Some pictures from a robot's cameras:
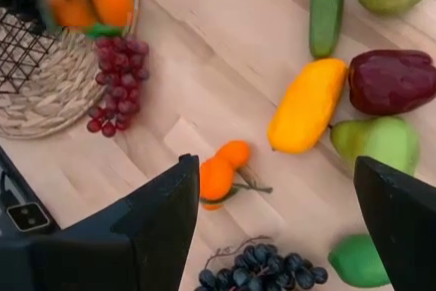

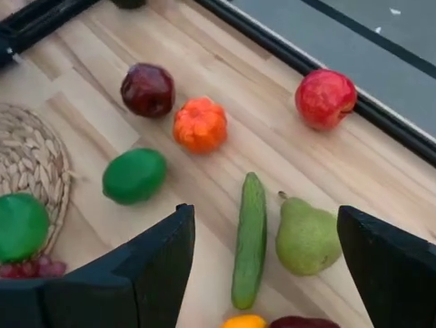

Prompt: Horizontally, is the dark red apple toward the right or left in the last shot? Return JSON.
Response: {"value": "left"}

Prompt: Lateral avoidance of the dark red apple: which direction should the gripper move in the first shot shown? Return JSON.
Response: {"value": "left"}

